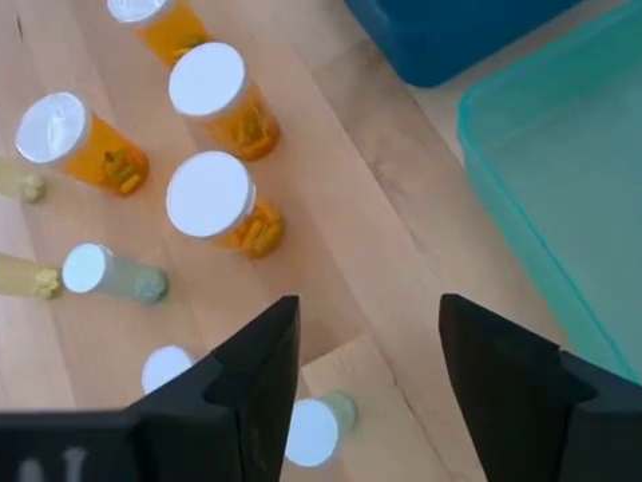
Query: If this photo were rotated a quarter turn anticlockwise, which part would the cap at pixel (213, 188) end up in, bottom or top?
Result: bottom
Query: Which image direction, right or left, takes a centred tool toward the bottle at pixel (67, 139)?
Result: left
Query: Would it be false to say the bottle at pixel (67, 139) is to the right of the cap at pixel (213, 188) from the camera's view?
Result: yes
